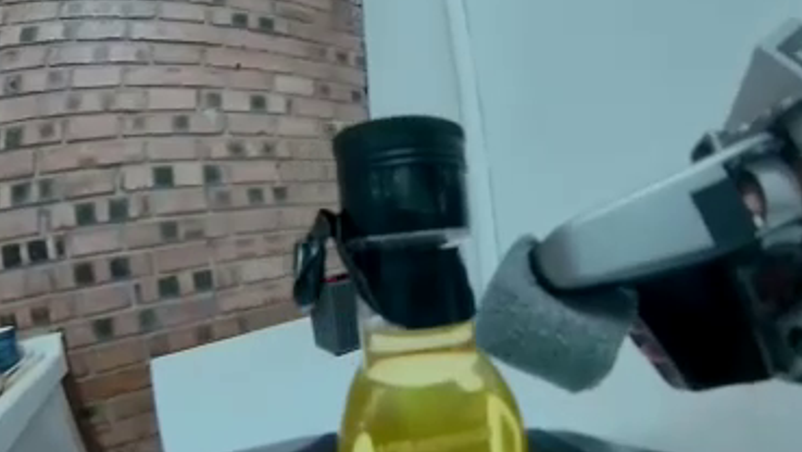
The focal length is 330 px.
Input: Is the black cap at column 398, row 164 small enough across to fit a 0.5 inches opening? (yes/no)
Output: No.
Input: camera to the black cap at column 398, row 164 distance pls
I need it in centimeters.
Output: 7.0
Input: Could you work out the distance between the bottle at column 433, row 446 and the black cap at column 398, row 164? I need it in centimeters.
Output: 6.6
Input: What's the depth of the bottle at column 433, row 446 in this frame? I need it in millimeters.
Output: 73
